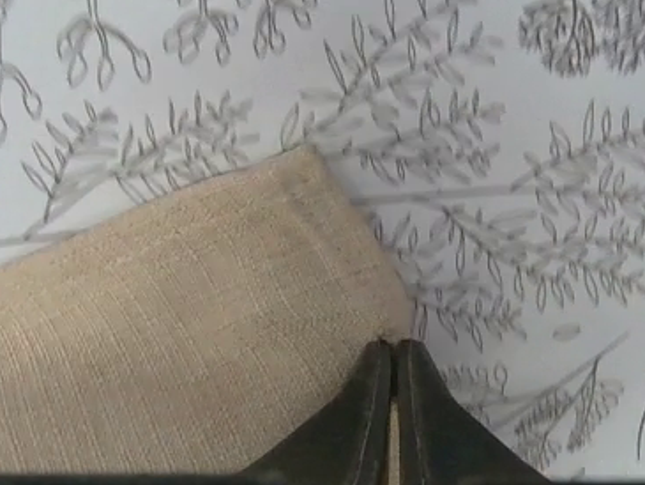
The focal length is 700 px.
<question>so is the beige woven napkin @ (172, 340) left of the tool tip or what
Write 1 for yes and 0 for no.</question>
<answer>1</answer>
